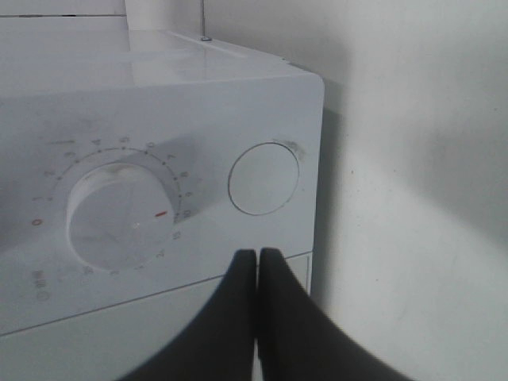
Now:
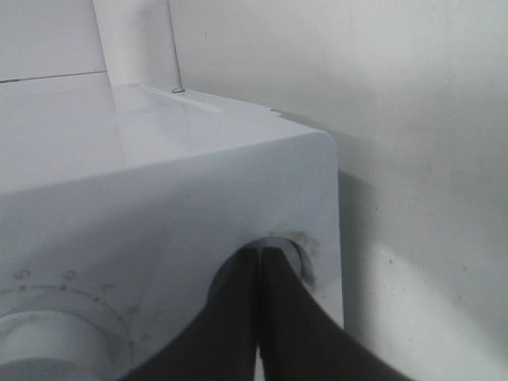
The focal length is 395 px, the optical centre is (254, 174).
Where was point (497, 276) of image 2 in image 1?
[410, 172]
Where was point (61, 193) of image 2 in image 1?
[150, 93]
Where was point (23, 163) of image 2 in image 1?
[117, 75]
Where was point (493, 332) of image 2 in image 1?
[405, 208]
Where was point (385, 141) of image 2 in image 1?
[358, 86]
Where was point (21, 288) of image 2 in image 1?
[123, 148]
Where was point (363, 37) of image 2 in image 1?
[351, 11]
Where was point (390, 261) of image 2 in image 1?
[352, 172]
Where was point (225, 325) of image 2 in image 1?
on the gripper
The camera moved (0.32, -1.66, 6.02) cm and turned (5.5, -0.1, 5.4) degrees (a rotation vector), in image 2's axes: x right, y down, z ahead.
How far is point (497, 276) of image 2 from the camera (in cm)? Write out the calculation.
Same point in image 1: (410, 172)
Lens distortion: small
With the camera's turn undone = (410, 172) rotated by (-5.5, 0.1, -5.4) degrees = (412, 195)
Parallax in x = 412 - 497 = -85 px
Pixels from centre = 412 - 254 = 158 px
Depth = (focal length * move right - pixels from centre * move ahead) / parallax = (395 * 0.32 - 158 * 6.02) / (-85) = (126.4 - 951.16) / (-85) = -824.76 / (-85) = 9.7 cm
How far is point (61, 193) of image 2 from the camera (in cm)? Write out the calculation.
Same point in image 1: (150, 93)
Lens distortion: small
With the camera's turn undone = (150, 93) rotated by (-5.5, 0.1, -5.4) degrees = (147, 142)
Parallax in x = 147 - 61 = 86 px
Pixels from centre = 147 - 254 = -107 px
Depth = (focal length * move right - pixels from centre * move ahead) / parallax = (395 * 0.32 - (-107) * 6.02) / 86 = (126.4 - (-644.14)) / 86 = 770.54 / 86 = 9.0 cm
